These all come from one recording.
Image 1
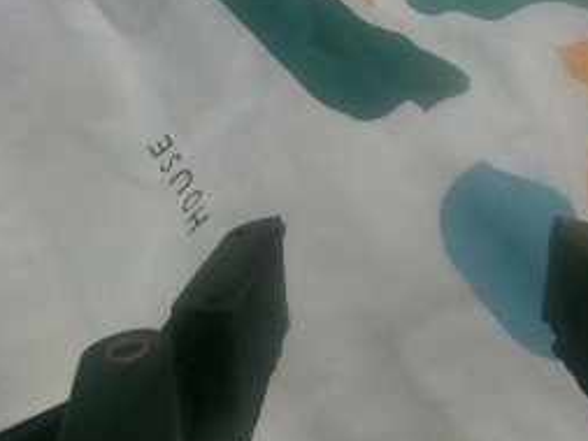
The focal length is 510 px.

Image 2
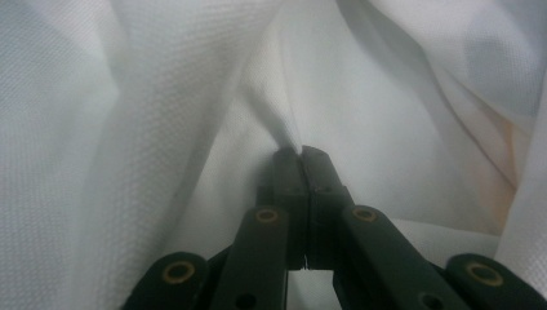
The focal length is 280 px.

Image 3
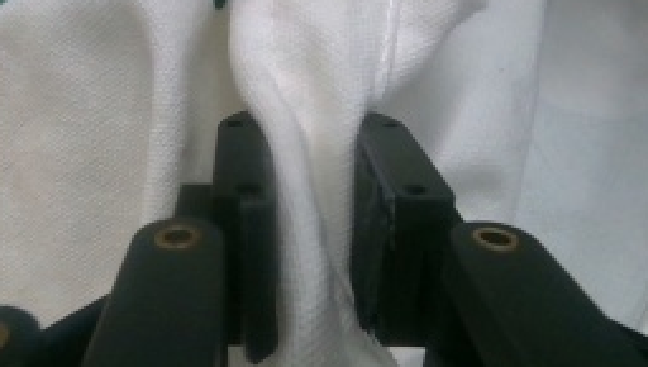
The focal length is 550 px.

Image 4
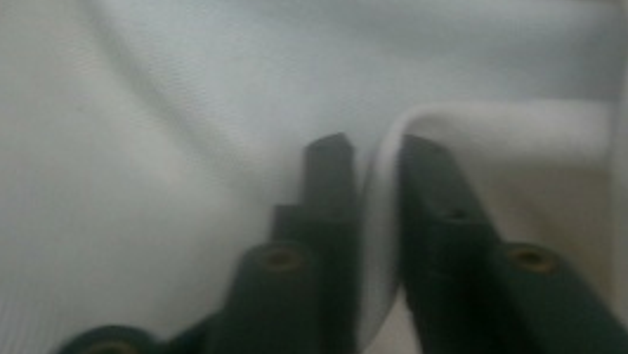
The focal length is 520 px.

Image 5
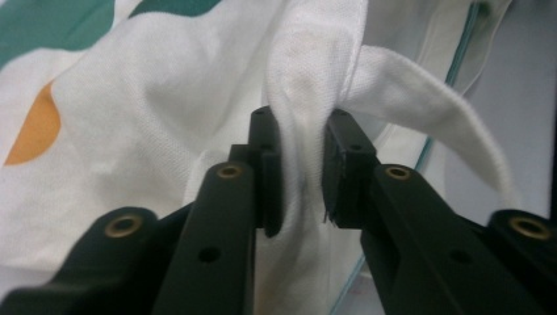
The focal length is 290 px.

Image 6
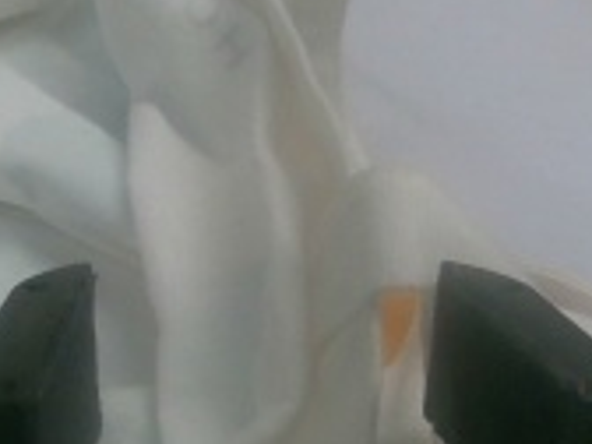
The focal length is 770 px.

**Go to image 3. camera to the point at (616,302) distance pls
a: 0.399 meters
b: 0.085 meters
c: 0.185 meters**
c: 0.185 meters

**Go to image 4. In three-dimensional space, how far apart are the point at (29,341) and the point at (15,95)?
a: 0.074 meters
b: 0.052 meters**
b: 0.052 meters

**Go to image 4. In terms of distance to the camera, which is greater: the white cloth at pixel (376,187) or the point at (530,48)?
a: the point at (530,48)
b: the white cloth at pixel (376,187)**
a: the point at (530,48)

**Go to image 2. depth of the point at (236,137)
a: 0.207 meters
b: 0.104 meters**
b: 0.104 meters

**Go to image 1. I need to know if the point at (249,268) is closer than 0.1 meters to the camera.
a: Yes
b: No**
a: Yes

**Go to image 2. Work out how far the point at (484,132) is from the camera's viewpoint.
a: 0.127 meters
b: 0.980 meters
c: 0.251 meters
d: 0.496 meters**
a: 0.127 meters

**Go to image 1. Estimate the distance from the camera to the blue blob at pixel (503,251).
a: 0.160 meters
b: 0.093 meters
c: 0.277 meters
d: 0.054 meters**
a: 0.160 meters

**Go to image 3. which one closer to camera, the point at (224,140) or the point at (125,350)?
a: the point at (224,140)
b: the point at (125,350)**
b: the point at (125,350)

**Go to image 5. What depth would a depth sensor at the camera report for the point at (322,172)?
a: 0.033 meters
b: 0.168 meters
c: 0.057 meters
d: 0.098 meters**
d: 0.098 meters

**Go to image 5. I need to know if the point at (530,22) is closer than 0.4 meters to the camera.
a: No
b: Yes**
b: Yes

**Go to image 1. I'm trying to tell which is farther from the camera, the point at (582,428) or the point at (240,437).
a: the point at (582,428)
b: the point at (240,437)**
a: the point at (582,428)

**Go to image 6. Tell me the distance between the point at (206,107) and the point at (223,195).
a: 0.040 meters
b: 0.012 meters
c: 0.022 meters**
c: 0.022 meters

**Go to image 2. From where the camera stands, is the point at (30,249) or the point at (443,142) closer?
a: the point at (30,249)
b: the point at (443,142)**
a: the point at (30,249)

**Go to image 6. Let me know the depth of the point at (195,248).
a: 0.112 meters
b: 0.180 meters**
b: 0.180 meters

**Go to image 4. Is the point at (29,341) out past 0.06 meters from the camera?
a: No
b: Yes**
b: Yes

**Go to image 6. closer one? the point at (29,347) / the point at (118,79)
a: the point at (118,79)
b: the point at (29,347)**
b: the point at (29,347)

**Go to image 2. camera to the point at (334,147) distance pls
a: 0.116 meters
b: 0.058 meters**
a: 0.116 meters

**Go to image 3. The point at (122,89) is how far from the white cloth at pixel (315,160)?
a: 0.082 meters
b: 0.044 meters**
b: 0.044 meters

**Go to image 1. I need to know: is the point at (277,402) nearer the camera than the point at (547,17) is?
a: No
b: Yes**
b: Yes

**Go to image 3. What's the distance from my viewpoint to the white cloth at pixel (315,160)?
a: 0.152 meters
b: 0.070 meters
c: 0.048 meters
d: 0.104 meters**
d: 0.104 meters

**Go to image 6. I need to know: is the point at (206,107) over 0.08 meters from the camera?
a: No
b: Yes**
b: Yes

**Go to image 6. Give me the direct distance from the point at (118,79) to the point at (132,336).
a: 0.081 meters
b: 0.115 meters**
a: 0.081 meters

